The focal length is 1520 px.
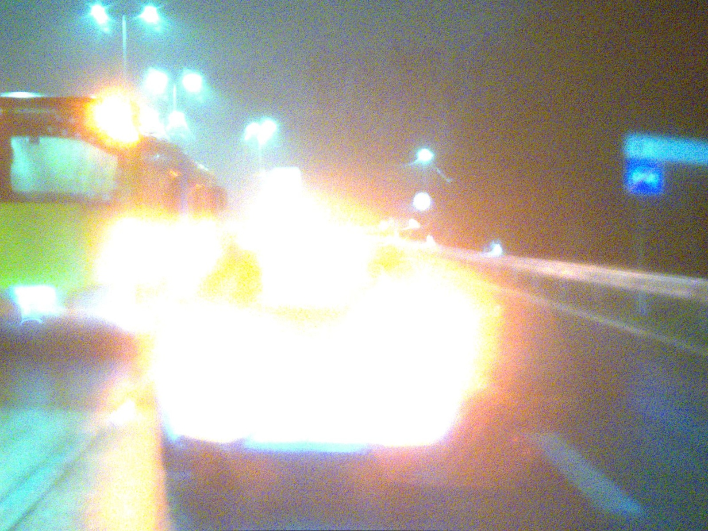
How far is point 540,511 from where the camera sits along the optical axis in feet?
28.0

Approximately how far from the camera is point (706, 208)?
27943mm

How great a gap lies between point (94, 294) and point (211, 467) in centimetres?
1006

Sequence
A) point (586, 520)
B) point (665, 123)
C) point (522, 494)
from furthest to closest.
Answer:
1. point (665, 123)
2. point (522, 494)
3. point (586, 520)

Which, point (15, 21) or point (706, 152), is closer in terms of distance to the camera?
point (706, 152)

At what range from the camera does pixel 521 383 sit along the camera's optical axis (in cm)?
1562

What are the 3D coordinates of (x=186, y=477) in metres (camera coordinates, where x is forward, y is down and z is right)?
(8.39, 1.17, -0.93)

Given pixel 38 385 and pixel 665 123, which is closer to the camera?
pixel 38 385

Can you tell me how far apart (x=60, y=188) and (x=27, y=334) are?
1.77 m

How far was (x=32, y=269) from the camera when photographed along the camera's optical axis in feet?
58.6

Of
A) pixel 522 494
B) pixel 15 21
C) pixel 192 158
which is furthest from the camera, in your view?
pixel 15 21

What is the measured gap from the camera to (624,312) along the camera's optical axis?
28050 mm

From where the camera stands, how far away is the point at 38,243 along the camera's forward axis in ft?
58.5

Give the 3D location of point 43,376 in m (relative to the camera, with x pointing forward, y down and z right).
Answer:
(17.99, 1.31, -3.70)

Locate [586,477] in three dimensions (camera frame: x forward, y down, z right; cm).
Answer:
(974, 135, 149)

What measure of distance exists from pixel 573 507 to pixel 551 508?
0.13m

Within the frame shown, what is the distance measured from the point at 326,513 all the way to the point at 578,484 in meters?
1.90

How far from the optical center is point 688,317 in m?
25.2

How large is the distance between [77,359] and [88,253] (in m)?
1.25

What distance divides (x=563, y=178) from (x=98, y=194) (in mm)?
12252

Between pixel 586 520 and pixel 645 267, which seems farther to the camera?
pixel 645 267

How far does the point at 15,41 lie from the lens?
3053 cm

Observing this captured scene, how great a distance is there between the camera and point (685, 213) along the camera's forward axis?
27.8 m
